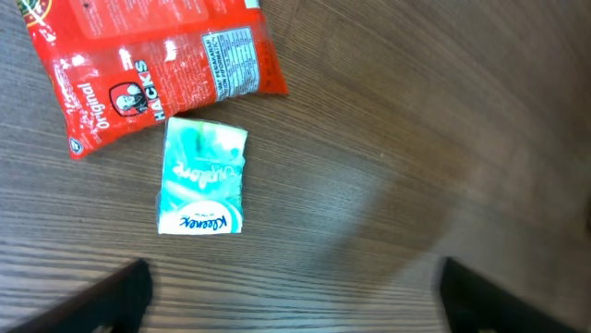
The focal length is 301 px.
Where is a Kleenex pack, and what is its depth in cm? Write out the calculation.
Pixel: (203, 175)
Opposite edges: (199, 233), (205, 121)
Apparent size = √((205 - 199)² + (233 - 121)²) = 112 px
Real size ≈ 7.1 cm
Distance = focal length × real size / apparent size = 301 × 7.1 / 112 = 19.1 cm
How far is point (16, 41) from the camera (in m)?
0.160
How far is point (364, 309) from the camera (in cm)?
32.2
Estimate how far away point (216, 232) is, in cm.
19.5
